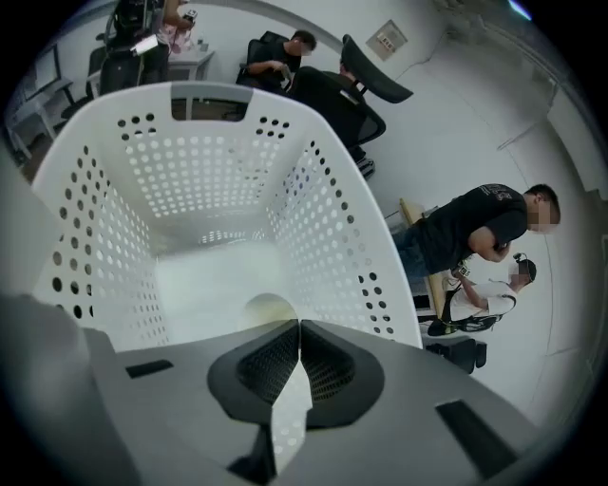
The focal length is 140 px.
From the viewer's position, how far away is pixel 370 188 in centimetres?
226.3

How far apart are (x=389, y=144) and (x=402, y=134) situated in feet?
0.88

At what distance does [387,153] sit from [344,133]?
1851 mm

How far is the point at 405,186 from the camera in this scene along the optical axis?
1762mm

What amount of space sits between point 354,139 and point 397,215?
1.67m

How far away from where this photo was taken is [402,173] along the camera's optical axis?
1750mm

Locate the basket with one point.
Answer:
(332, 208)

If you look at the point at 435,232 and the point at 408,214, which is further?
the point at 408,214

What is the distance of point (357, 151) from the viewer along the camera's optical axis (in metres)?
2.06

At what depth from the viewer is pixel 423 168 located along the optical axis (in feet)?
4.88

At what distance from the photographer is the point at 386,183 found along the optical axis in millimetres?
2001

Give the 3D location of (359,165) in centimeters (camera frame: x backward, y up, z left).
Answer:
(-213.9, 141.5, -98.1)

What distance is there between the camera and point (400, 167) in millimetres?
1750

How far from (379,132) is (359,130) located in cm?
10.9

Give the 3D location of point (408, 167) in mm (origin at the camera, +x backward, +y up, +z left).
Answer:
(-1647, 1193, -1567)

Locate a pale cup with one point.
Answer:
(257,308)

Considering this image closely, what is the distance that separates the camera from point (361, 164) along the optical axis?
2.12 meters
